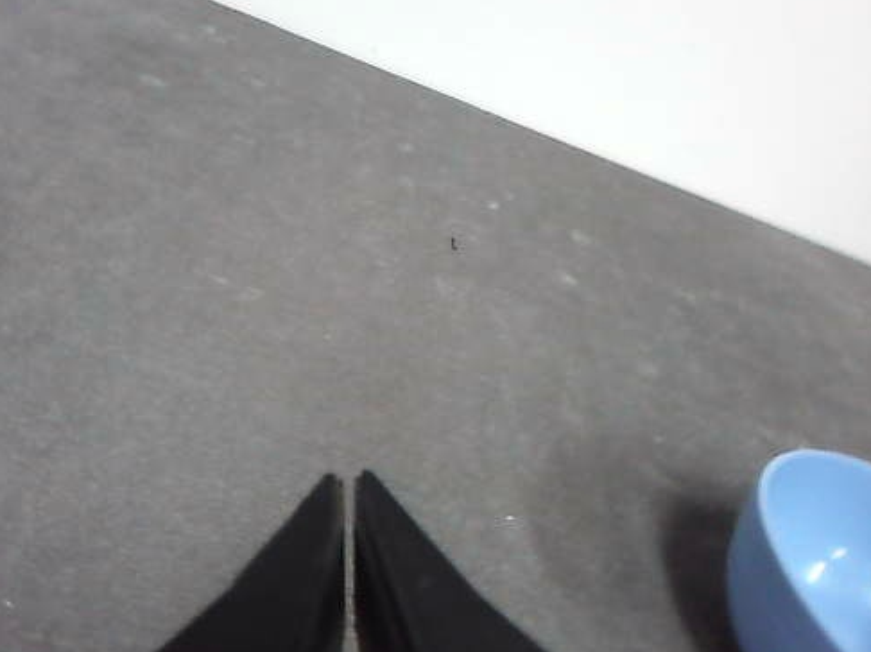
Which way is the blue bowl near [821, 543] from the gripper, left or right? Relative to the gripper, the blue bowl is on the right.
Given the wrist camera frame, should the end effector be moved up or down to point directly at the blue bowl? In this camera frame, the fingers aim at the blue bowl once they move down.
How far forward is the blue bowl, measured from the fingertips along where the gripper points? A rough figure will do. Ignoring sideways offset, the blue bowl is ahead of the fingertips along the gripper's pointing direction by 165 millimetres.
